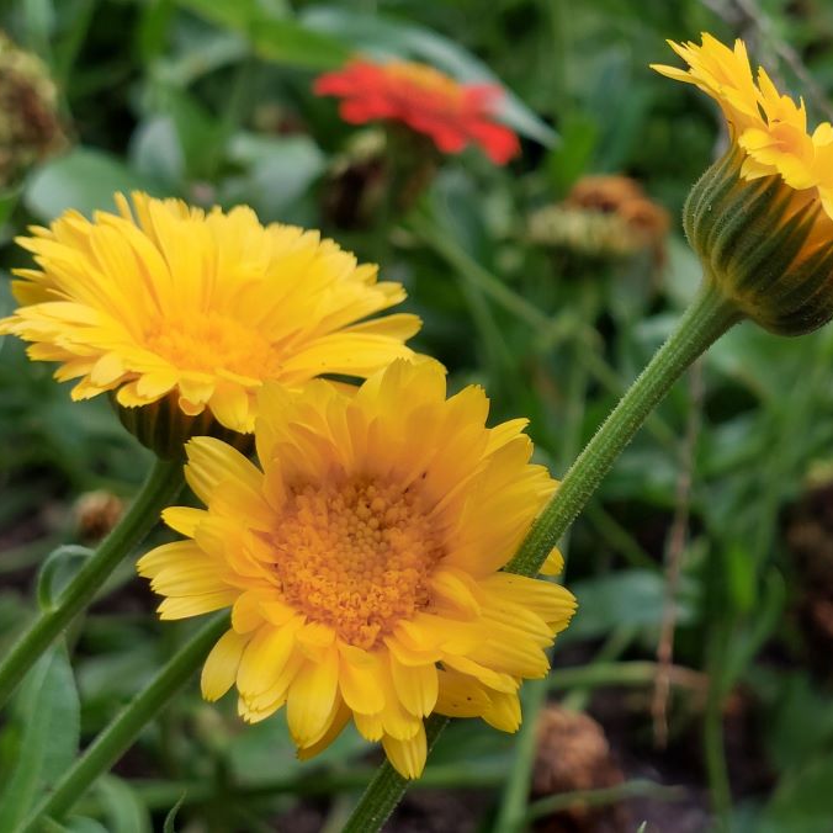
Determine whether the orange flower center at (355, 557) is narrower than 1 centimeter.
no
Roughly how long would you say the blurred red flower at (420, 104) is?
It comes to about 4.5 centimeters.
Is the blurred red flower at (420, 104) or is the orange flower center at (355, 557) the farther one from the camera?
the blurred red flower
